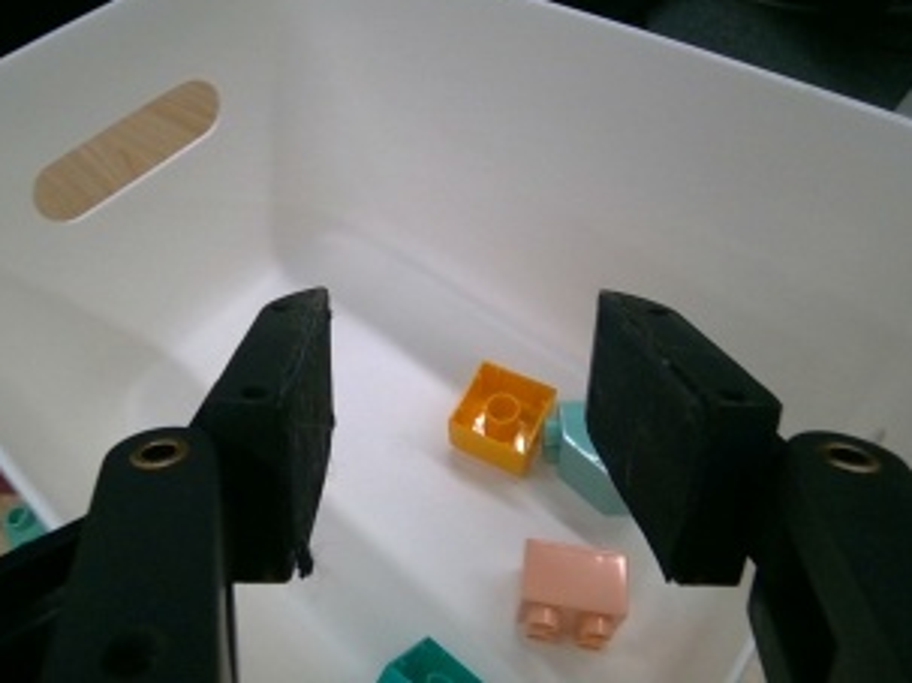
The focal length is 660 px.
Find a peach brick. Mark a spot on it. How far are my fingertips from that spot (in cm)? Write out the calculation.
Where the fingertips would meet: pixel (459, 359), depth ≈ 11.2 cm
Peach brick: pixel (576, 591), depth ≈ 19.8 cm
Forward = object depth - fingertip depth = 19.8 - 11.2 = 8.6 cm
Right of the fingertips ≈ 4.2 cm
Down from the fingertips ≈ 7.5 cm
Distance = sqrt(forward^2 + right^2 + down^2) = sqrt(8.6^2 + 4.2^2 + 7.5^2) = 12.2 cm
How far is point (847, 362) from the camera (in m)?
0.179
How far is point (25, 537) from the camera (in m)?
0.256
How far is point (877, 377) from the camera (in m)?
0.169
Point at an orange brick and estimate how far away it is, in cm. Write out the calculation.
Pixel: (501, 413)
Edge pixels: (482, 461), (520, 373)
Span in pixels = sqrt((520 - 482)^2 + (461 - 373)^2) = 96 px
Actual span ≈ 3.8 cm
Depth = focal length * actual span / span in pixels = 660 * 3.8 / 96 = 26.1 cm
